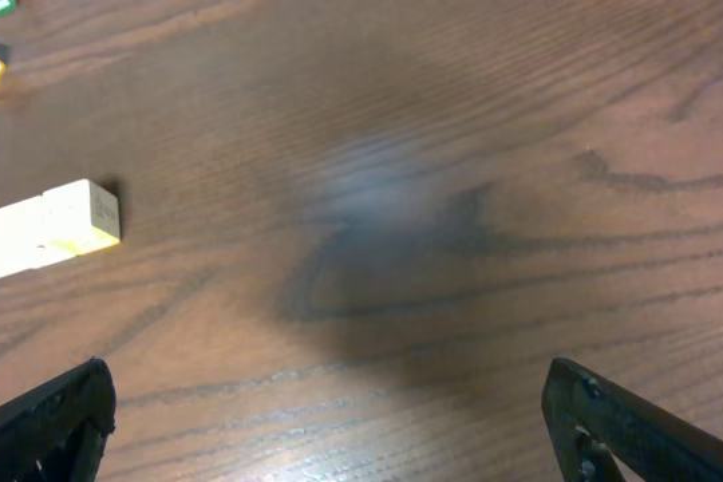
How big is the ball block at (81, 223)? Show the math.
Actual size ~ 4.4 cm
Opposite edges: (79, 181), (84, 253)
Size in pixels = sqrt((84 - 79)**2 + (253 - 181)**2) = 72 px
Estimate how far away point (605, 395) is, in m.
0.075
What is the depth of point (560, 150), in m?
0.232
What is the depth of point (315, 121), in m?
0.265
